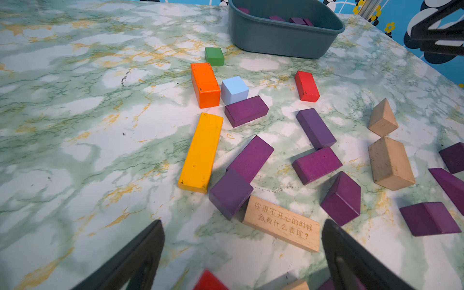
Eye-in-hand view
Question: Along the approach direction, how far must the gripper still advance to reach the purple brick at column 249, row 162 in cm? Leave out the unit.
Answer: 9.3

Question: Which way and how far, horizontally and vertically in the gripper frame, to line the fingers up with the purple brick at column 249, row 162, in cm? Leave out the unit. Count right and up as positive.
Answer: (+1.1, -2.3)

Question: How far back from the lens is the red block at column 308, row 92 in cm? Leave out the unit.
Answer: 28.0

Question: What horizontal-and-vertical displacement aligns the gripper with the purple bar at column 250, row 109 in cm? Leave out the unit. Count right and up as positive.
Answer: (+1.6, +1.5)

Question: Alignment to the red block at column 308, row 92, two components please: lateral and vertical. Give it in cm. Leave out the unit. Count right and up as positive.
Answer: (+11.8, +2.5)

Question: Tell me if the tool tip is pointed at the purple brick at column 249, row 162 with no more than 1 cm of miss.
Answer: Nope.

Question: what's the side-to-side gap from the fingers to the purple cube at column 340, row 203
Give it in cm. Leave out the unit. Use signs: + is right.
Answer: +10.9

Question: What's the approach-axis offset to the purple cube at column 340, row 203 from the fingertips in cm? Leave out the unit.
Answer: 6.4

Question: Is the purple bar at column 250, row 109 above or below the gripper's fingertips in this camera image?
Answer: Above.

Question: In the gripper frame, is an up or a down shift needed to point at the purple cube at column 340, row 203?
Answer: down

